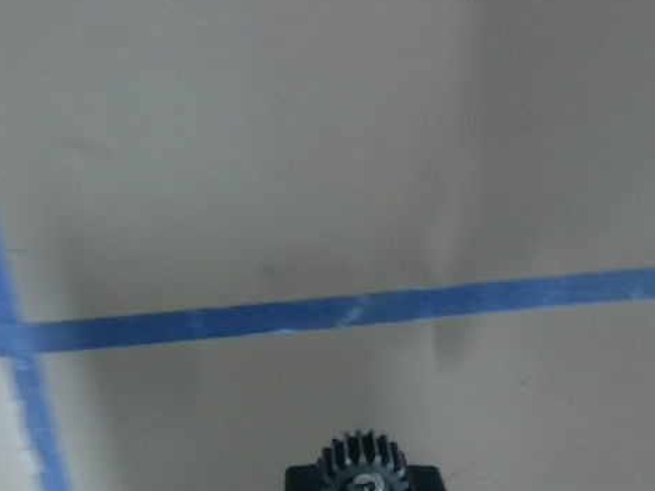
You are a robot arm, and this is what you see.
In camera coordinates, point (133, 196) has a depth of 184 millimetres.
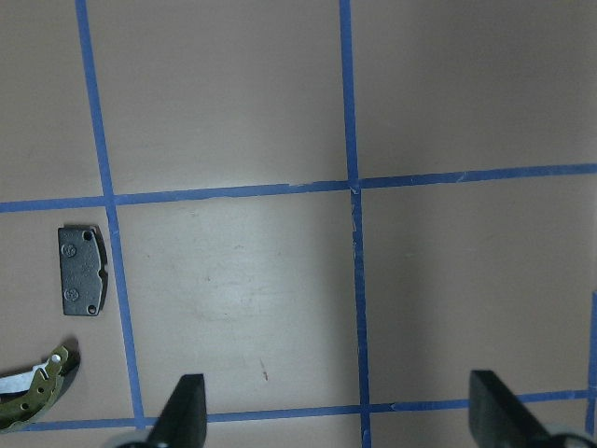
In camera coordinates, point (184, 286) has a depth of 437 millimetres.
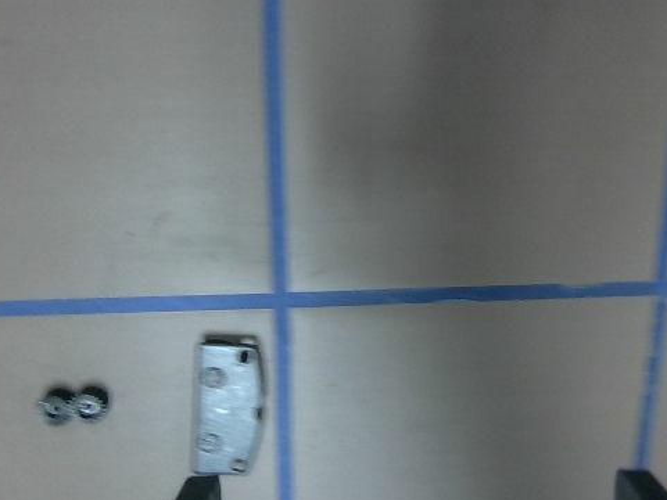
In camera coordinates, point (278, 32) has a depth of 362 millimetres.
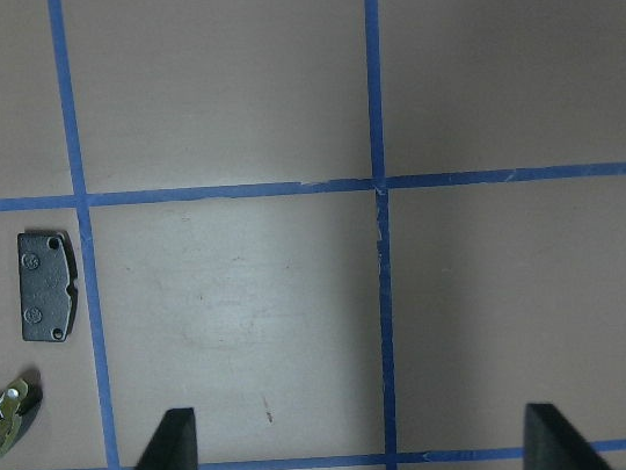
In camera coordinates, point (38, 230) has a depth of 435 millimetres.
